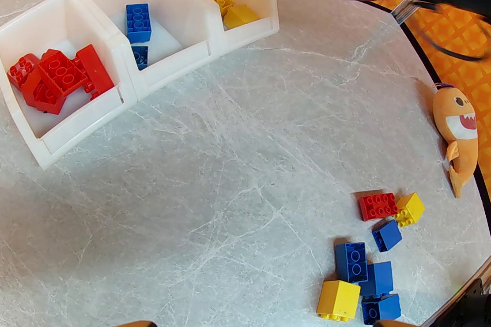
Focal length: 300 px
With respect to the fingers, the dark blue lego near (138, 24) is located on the left.
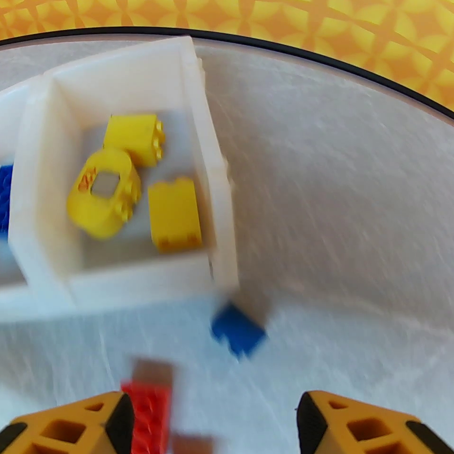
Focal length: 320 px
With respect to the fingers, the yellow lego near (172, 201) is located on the left.
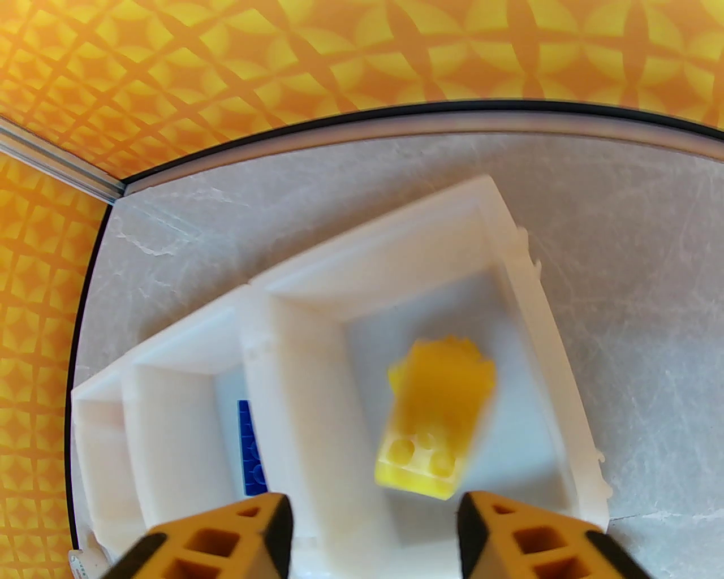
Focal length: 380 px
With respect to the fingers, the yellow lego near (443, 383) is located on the right.
